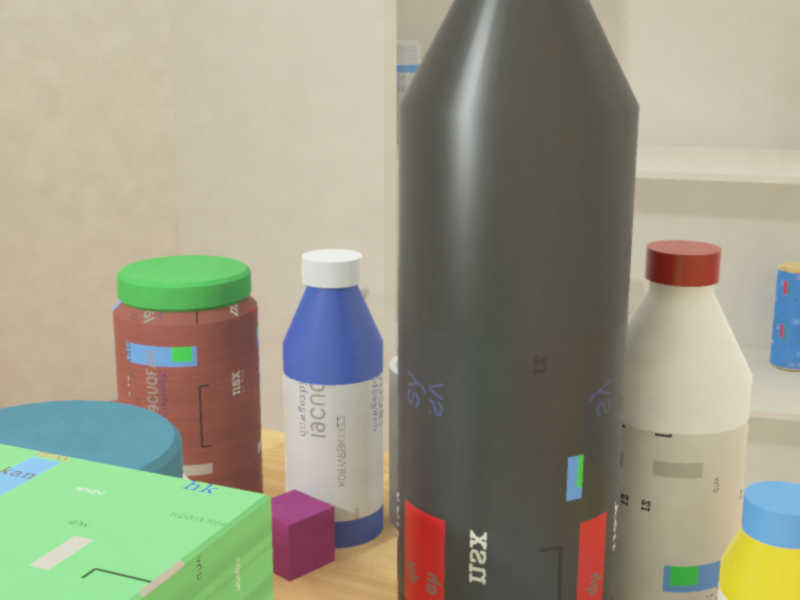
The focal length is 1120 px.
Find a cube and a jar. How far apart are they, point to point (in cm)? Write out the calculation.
Cube: at (301, 534), depth ≈ 54.0 cm
Jar: at (195, 360), depth ≈ 55.6 cm
Difference across the image ≈ 9.9 cm
Depth difference = 55.6 − 54.0 = 1.6 cm
Distance = √(difference across the image² + depth difference²) = √(9.9² + 1.6²) = 10.0 cm
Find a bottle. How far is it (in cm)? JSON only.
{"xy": [680, 431], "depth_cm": 44.7}
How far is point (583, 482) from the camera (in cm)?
41.2
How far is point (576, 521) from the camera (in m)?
0.415
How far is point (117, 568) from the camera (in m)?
0.187
